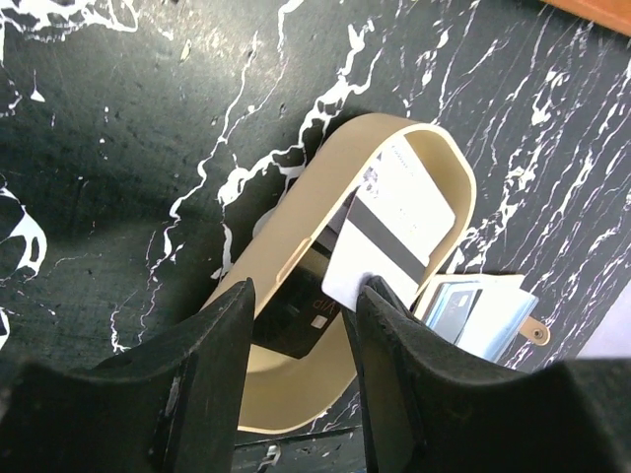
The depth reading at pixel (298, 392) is 10 inches.
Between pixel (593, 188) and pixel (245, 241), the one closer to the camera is pixel (245, 241).
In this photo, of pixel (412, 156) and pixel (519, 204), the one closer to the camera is pixel (412, 156).
